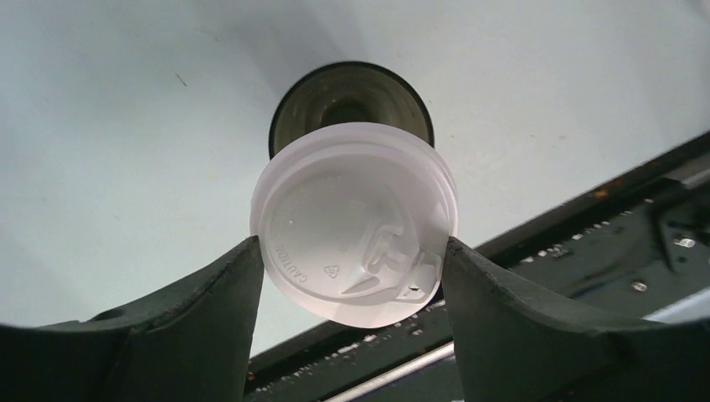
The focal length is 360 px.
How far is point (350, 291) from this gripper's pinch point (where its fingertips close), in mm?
19

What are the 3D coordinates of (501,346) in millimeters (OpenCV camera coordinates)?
(36, 35, 88)

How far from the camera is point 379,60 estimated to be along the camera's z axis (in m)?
0.27

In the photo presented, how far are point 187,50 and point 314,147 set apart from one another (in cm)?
18.3

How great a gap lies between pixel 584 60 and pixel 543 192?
4.21 inches

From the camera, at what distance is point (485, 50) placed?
0.27 meters

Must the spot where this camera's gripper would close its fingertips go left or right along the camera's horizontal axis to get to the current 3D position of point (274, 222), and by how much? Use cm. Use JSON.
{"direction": "left", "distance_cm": 3.0}

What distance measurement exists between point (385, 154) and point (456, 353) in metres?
0.08

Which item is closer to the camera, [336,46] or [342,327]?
[336,46]

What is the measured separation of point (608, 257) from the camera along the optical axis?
1.073 ft

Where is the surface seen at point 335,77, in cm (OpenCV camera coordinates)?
(-1.1, -6.1, 17.6)

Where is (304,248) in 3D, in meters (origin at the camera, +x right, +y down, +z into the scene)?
(-0.021, 0.018, 0.144)

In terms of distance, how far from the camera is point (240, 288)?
116 mm

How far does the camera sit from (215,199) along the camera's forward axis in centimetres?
29.6

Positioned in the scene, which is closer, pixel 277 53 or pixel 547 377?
pixel 547 377

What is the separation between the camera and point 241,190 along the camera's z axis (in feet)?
0.96

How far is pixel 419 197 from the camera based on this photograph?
0.458 feet

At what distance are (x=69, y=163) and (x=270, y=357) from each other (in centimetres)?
24.3

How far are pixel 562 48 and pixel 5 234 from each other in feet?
1.55

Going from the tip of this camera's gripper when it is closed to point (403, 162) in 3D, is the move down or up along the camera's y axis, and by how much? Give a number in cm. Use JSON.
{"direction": "up", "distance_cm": 3.3}

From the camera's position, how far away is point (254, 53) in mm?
262

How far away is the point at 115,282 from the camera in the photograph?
0.32m

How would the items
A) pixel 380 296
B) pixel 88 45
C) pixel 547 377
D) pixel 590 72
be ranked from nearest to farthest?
pixel 547 377 < pixel 380 296 < pixel 88 45 < pixel 590 72

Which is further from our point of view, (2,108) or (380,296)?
(2,108)

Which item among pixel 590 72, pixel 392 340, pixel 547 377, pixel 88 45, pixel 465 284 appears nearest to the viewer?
pixel 547 377

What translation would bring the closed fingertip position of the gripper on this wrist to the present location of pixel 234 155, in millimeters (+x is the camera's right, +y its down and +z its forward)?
(-95, -55, 136)

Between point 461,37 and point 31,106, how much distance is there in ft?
1.06
